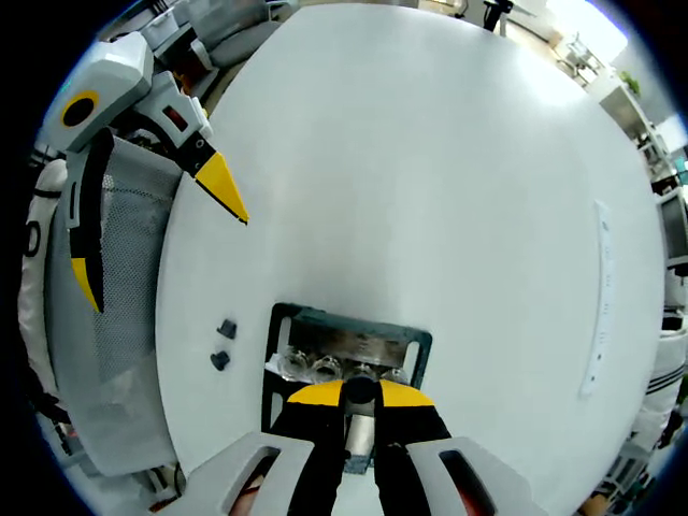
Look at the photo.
For the spot at pixel (530, 271) and the spot at pixel (321, 391), how much farther from the camera is the first? -> It's 9.9 cm deeper.
What's the camera depth reading for the spot at pixel (305, 242)? -> Its depth is about 19.3 cm.
Let me know the depth of the spot at pixel (241, 339). -> It's 18.9 cm away.
